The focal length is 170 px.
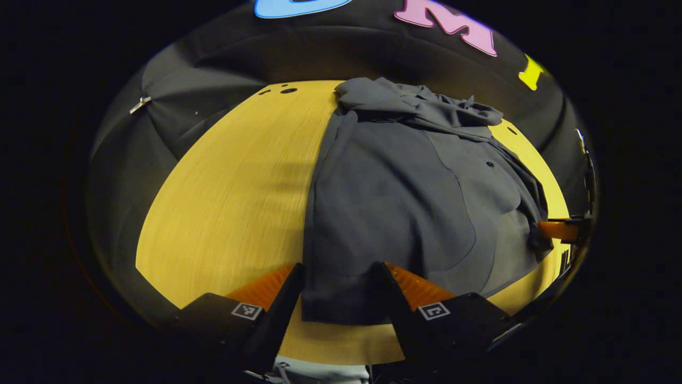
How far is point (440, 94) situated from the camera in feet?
1.372

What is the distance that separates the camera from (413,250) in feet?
0.489

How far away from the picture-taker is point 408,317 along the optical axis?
6.5 centimetres

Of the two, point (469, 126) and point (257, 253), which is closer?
point (257, 253)

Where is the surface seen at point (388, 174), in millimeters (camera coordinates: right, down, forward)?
(60, -31, 207)

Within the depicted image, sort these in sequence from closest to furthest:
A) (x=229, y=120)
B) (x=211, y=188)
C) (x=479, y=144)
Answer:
(x=211, y=188) → (x=479, y=144) → (x=229, y=120)

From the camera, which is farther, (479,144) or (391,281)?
(479,144)

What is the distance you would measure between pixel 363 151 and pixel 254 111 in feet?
1.074

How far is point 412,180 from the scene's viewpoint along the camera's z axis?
0.199m

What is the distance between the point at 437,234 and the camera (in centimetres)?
15.5

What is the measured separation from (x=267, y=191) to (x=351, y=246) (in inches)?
4.74

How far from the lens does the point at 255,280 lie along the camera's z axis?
10.0 centimetres

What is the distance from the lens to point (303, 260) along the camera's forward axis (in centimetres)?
14.4

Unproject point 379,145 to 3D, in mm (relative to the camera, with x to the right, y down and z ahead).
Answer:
(59, -86, 242)

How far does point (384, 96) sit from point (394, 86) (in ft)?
0.705

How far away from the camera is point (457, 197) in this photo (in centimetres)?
18.0

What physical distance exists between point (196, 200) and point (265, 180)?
0.118m

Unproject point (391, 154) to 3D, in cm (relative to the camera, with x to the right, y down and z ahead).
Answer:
(7.3, -6.7, 22.9)

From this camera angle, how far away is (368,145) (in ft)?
0.797

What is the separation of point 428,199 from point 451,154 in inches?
4.80

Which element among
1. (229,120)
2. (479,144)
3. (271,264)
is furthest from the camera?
(229,120)

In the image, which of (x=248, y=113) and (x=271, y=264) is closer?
(x=271, y=264)

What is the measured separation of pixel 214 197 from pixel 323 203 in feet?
0.497
